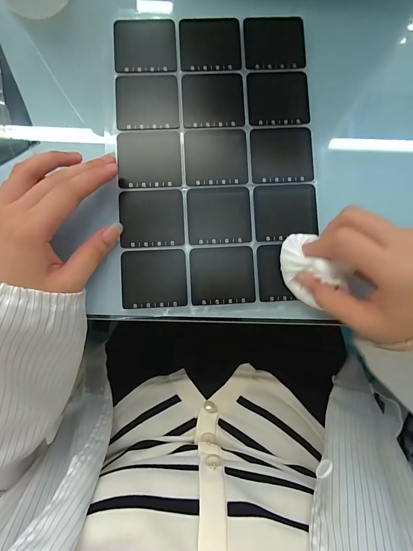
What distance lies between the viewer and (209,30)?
26.8cm

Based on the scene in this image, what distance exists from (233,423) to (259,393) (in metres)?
0.050

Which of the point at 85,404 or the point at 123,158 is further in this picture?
the point at 85,404

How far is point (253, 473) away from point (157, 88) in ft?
1.161

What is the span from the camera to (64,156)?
241 millimetres

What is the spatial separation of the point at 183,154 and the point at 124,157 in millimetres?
52

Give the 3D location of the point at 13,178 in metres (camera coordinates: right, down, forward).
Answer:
(-0.147, -0.074, 0.223)

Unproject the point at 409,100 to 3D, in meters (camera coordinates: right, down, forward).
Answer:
(0.319, -0.276, 0.462)

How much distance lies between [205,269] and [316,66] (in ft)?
1.512

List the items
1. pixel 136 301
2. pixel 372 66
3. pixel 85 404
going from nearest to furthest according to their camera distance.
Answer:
pixel 136 301 → pixel 85 404 → pixel 372 66

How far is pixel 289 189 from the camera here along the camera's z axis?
0.262 metres

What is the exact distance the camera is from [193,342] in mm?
482

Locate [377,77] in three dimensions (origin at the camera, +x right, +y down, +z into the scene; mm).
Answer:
(277, -320, 475)

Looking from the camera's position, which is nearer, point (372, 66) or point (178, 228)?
point (178, 228)

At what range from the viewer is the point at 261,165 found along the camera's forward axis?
0.263m

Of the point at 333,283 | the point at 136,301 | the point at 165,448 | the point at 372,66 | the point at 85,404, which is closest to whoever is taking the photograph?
the point at 333,283

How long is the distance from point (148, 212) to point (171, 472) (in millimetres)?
221

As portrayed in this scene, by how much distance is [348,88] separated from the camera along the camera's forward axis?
502 mm

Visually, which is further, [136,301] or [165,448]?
[165,448]

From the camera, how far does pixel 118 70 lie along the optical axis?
0.862 feet

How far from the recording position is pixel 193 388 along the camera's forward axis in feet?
1.104

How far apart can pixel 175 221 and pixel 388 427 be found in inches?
12.82

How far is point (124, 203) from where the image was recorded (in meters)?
0.258
